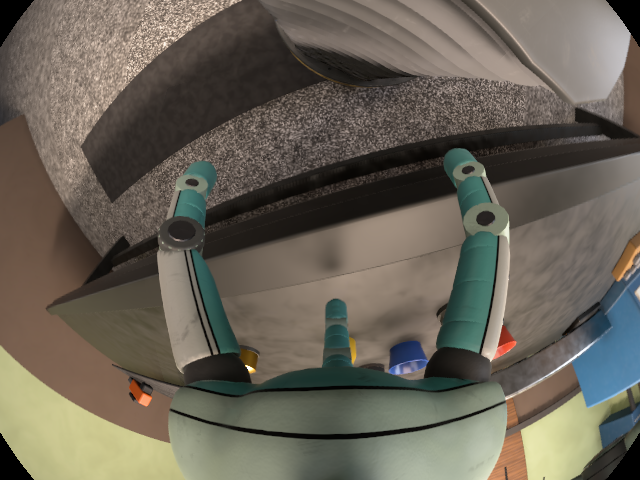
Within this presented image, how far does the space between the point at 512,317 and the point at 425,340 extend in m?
0.228

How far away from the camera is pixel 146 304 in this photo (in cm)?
27.2

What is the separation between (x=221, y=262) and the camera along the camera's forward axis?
20.3cm

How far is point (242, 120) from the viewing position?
84.6 centimetres

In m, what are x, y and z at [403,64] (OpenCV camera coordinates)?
(0.092, -0.192, 0.182)

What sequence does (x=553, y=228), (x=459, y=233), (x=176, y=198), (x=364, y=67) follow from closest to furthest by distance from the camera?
(x=176, y=198)
(x=459, y=233)
(x=553, y=228)
(x=364, y=67)

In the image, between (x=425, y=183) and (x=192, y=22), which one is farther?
(x=192, y=22)

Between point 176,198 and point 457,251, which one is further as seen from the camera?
point 457,251

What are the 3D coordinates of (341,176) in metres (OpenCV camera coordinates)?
(0.075, -0.222, 0.765)

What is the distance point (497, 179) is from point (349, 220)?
0.137m

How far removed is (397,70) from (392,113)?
0.688m

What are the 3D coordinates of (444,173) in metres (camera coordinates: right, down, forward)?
(0.138, -0.074, 0.216)

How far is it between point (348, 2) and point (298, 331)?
0.416 meters

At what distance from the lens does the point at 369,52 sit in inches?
8.59

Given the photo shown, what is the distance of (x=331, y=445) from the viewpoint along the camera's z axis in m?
0.018

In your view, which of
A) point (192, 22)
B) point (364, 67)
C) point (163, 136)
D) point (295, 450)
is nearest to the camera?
point (295, 450)

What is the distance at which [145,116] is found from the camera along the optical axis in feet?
2.528

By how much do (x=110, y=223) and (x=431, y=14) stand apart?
6.612 ft

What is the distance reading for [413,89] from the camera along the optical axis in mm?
739

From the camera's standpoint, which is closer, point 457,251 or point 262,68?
point 457,251

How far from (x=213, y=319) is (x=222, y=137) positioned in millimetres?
1055

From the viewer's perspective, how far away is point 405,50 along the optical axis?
146mm

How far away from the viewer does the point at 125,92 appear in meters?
0.665
